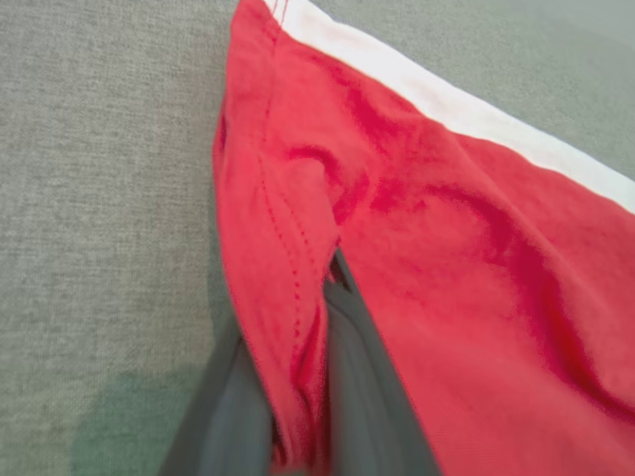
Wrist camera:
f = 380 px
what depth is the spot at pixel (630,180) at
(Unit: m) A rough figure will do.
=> I'd estimate 0.23 metres.
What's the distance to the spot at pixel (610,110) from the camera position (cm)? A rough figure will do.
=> 26 centimetres, roughly.
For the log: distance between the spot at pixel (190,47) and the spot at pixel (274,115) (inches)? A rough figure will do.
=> Estimated: 2 inches.
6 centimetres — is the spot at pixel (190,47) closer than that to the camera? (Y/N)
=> N.
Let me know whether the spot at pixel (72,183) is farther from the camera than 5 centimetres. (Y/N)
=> Y.
